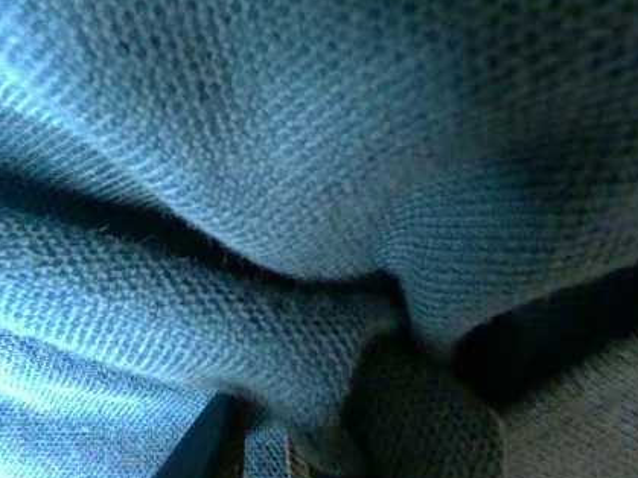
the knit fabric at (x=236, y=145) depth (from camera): 7 cm.
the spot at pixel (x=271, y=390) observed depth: 8 cm.
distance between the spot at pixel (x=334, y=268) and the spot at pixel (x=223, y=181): 2 cm.
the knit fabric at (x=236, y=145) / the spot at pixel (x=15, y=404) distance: 9 cm.
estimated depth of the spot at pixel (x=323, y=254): 8 cm.
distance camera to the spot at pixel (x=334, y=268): 8 cm.
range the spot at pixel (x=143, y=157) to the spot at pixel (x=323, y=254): 3 cm.
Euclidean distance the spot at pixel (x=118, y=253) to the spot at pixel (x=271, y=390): 3 cm.
